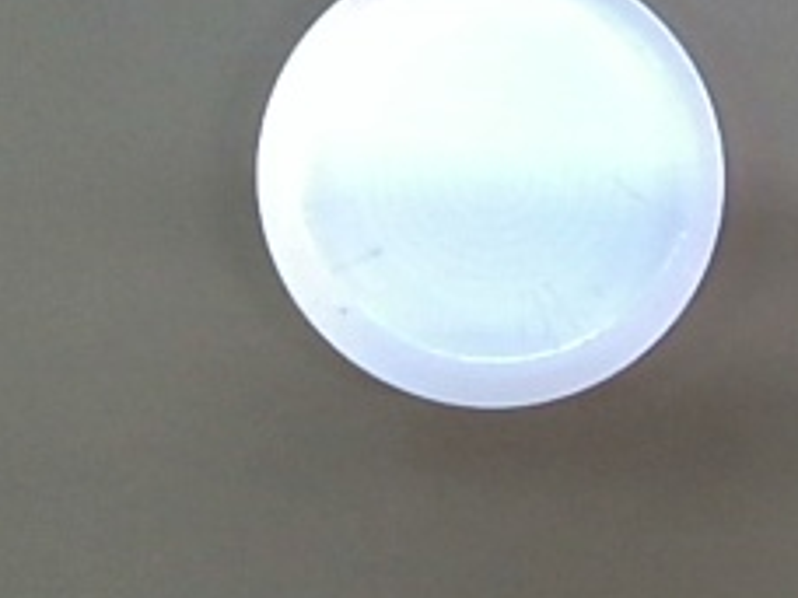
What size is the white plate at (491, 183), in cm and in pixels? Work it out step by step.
True size: about 18.4 cm
Opposite edges: (326, 13), (655, 341)
Apparent size = sqrt((655 - 326)^2 + (341 - 13)^2) = 465 px
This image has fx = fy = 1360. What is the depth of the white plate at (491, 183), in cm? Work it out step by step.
Depth = focal length * true size / apparent size = 1360 * 18.4 / 465 = 53.8 cm
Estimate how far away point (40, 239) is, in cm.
56.0
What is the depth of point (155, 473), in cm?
57.3
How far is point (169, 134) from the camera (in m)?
0.552
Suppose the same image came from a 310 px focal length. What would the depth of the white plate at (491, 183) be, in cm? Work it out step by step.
Depth = focal length * true size / apparent size = 310 * 18.4 / 465 = 12.3 cm
